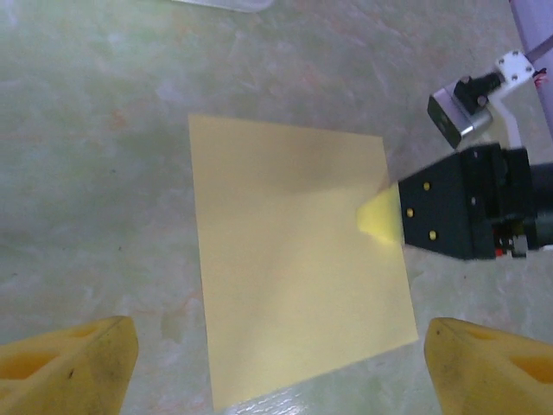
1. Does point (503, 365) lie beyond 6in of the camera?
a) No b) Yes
a)
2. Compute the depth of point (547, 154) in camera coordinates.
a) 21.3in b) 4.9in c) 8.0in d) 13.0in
a)
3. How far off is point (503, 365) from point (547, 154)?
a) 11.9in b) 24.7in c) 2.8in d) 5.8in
b)
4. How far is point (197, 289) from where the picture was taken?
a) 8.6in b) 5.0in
a)
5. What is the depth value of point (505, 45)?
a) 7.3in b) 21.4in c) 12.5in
b)
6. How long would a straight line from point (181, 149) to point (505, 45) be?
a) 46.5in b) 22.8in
b)
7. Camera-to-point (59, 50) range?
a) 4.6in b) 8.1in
b)
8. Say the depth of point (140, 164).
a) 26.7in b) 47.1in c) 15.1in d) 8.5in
d)
